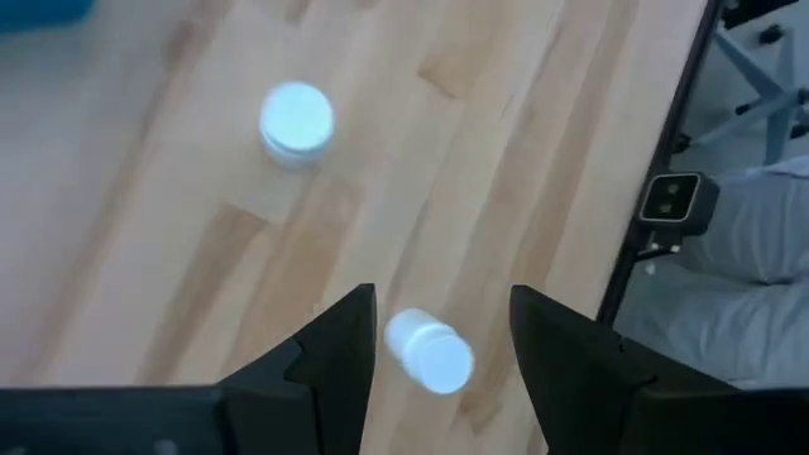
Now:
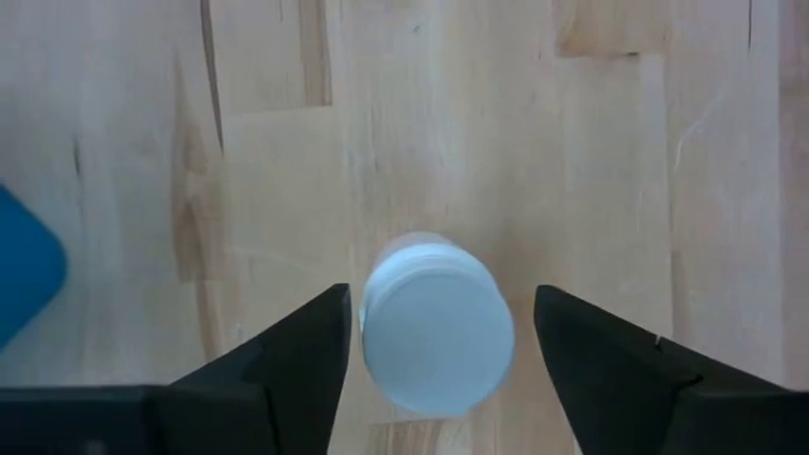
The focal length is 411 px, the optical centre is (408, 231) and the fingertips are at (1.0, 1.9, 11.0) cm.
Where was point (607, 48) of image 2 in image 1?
[443, 83]
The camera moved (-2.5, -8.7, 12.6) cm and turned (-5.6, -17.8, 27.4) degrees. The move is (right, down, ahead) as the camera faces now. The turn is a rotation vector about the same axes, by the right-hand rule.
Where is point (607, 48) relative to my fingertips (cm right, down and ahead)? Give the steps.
Same point in image 1: (443, 83)
Lens distortion: small
Corrected for the turn = (443, 83) rotated by (5.6, 17.8, -27.4) degrees = (486, -3)
Disparity in x = 486 - 607 = -121 px
Pixels from centre = 486 - 408 = 78 px
Depth = (focal length · move right - pixels from centre · move ahead) / disparity = (411 · (-2.5) - 78 · 12.6) / (-121) = (-1027.5 - 982.8) / (-121) = -2010.3 / (-121) = 16.6 cm
Right of the camera ≈ 8.2 cm
Down from the camera ≈ -7.5 cm
Offset = (right, down, depth) - fingertips = (8.2, -7.5, 16.6) - (1.0, 1.9, 11.0) = (7.2, -9.4, 5.6) cm
Is that point where the fingertips would close? no
